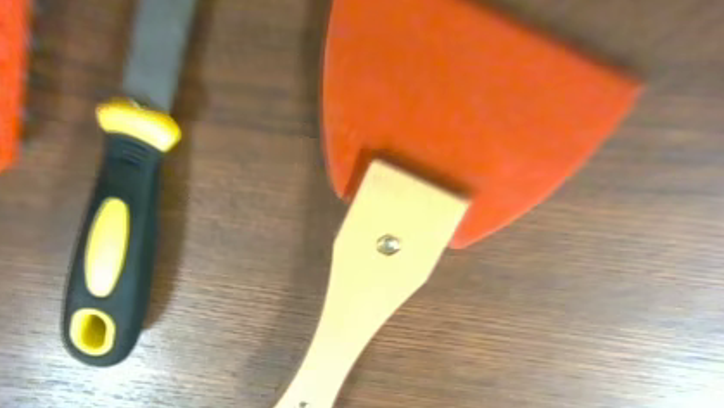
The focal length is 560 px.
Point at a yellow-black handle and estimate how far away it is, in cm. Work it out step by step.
Position in the image: (107, 291)
Opposite edges: (82, 227), (156, 240)
Apparent span = √((156 − 82)² + (240 − 227)²) = 75 px
Real span ≈ 2.5 cm
Depth = focal length × real span / apparent span = 560 × 2.5 / 75 = 18.7 cm
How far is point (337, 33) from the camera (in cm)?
17.0
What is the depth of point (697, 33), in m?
0.163
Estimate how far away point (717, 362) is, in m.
0.204
